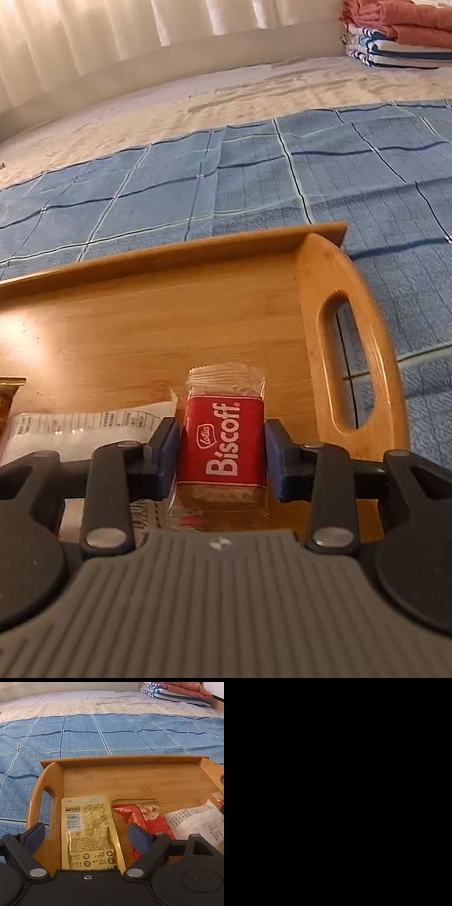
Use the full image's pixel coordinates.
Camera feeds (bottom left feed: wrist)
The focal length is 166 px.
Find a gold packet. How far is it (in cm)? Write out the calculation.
Location: (88, 829)
Opposite edges: (61, 833), (116, 832)
Size in the image = sqrt((116 - 61)**2 + (833 - 832)**2) = 55 px
True size ~ 6.3 cm
Depth = focal length * true size / size in the image = 166 * 6.3 / 55 = 19.0 cm
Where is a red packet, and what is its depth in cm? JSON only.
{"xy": [146, 818], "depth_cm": 16.3}
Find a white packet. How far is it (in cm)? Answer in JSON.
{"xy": [201, 825], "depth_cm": 15.2}
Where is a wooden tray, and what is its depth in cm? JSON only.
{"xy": [133, 778], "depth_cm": 27.3}
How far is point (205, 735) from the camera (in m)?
0.461
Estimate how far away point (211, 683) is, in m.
0.930
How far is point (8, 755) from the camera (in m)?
0.351
